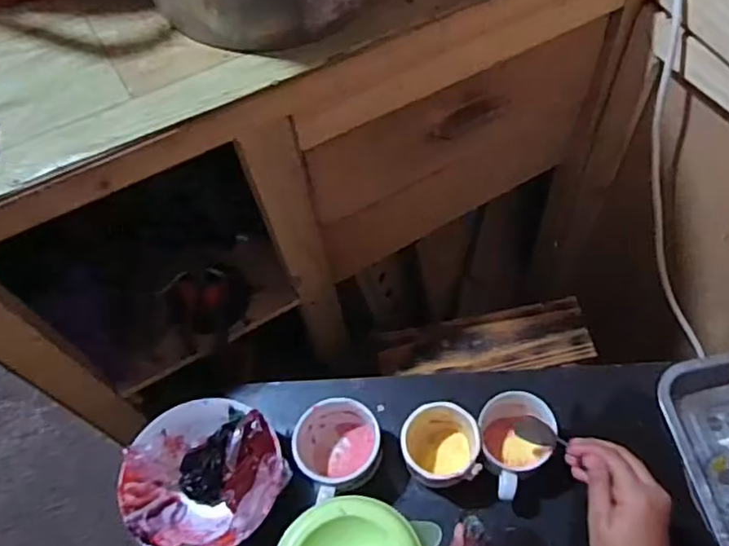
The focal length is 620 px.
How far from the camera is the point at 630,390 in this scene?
0.66 metres

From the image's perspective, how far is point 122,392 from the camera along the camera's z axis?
31.20 inches

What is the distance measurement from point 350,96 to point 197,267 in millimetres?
311

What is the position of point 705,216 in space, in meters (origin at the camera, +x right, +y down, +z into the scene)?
(0.451, -0.074, 0.770)

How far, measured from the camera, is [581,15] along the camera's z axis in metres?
0.69

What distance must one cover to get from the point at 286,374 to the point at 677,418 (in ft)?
2.06

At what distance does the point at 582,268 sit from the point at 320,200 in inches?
20.28

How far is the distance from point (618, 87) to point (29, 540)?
1.49m

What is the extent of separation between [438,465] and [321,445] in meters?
0.13

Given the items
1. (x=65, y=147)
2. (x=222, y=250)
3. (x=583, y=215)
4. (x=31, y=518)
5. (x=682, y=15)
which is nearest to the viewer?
(x=65, y=147)

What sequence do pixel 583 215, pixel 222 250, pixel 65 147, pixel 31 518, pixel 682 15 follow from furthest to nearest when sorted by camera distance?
1. pixel 31 518
2. pixel 583 215
3. pixel 222 250
4. pixel 682 15
5. pixel 65 147

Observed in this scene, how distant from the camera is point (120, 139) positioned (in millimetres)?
541

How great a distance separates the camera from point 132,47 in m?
0.60

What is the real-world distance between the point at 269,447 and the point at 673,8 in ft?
2.08

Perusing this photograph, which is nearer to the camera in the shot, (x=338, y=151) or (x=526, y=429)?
(x=526, y=429)

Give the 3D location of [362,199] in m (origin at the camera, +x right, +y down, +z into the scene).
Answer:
(0.003, -0.084, 0.741)

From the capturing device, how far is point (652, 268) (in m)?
0.87

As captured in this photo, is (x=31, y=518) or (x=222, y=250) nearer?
(x=222, y=250)

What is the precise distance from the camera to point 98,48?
59.7cm

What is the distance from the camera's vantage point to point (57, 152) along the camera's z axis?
541mm

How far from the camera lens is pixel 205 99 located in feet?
1.79

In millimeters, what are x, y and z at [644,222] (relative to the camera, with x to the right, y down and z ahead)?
(407, -71, 857)

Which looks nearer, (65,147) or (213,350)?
(65,147)
